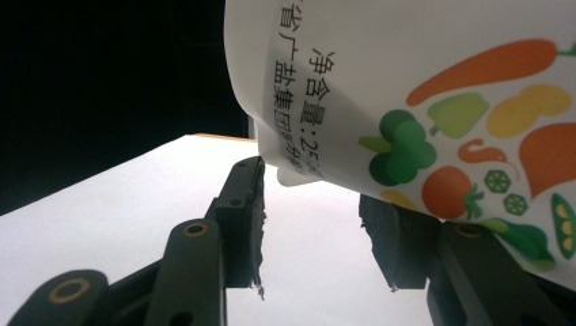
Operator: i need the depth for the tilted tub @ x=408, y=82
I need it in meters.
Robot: 0.062 m
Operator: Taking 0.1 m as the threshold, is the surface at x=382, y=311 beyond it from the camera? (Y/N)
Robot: Y
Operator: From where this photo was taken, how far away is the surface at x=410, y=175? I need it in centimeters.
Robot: 7.0 cm
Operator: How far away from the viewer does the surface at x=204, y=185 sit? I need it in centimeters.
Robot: 39.0 cm
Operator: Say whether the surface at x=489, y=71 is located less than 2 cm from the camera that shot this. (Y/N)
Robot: N
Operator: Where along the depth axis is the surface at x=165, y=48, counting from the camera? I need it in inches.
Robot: 49.4 in
